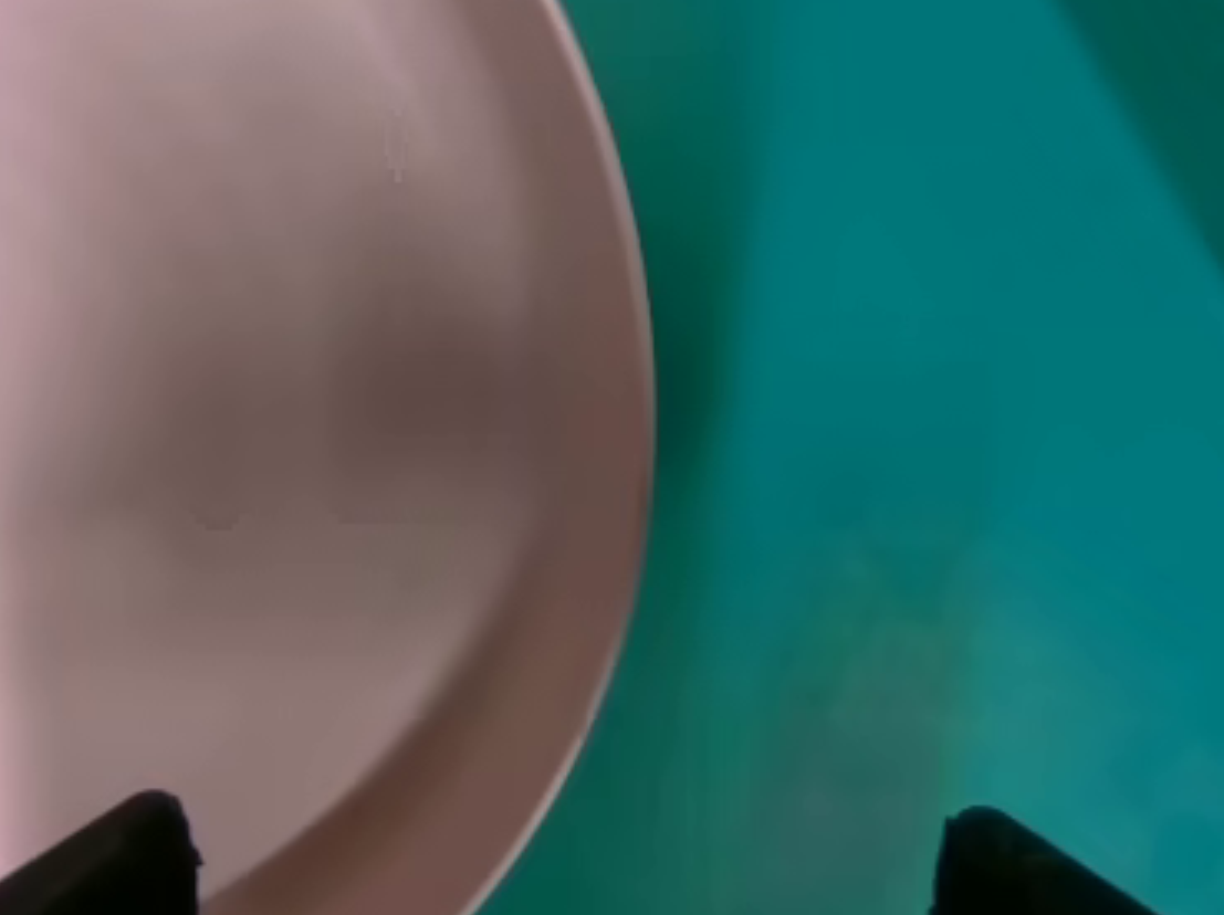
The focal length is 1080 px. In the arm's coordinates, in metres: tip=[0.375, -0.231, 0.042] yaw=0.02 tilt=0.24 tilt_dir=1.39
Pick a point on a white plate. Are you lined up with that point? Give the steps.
White plate: at (84, 435)
Spot straight below the gripper: (546, 650)
Offset right in the image ≈ -0.058 m
Offset up in the image ≈ 0.028 m
Image right, in the arm's axes = (cos(yaw), sin(yaw)) = (cos(0.02), sin(0.02)) = (1.000, 0.020)
Image up, in the arm's axes = (-sin(yaw), cos(yaw)) = (-0.020, 1.000)
Move = offset right × image right + offset up × image up = -0.058 × (1.000, 0.020) + 0.028 × (-0.020, 1.000) = (-0.059, 0.027) m
Target = tip + move = (0.375, -0.231) + (-0.059, 0.027) = (0.316, -0.204) m
Length of the move = √((-0.059)² + 0.027²) = 0.065 m
Lined up (within 0.02 m)? 0.065 ≥ 0.02, so no
